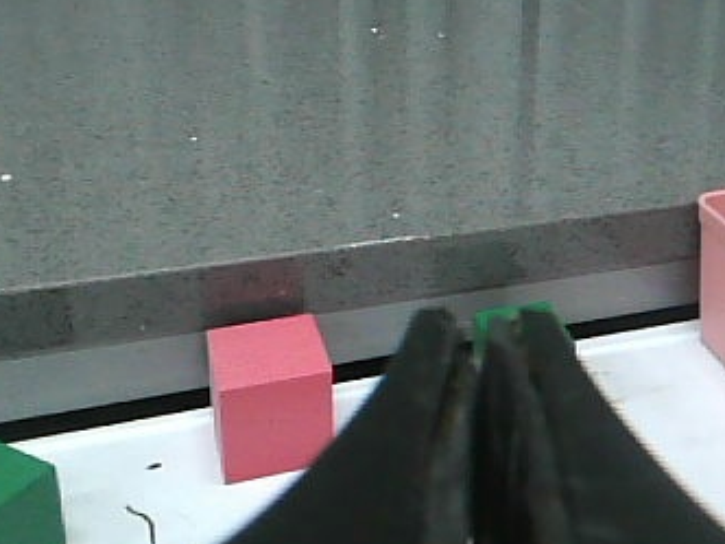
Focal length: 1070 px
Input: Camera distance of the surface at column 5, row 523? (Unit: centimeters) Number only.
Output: 53.3
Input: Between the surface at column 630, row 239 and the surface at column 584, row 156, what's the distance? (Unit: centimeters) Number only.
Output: 9.8
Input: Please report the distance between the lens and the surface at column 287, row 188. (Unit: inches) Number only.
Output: 27.9
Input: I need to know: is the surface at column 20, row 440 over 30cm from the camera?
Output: Yep
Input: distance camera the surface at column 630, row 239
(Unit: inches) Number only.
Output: 26.6
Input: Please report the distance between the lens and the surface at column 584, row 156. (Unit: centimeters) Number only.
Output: 75.0
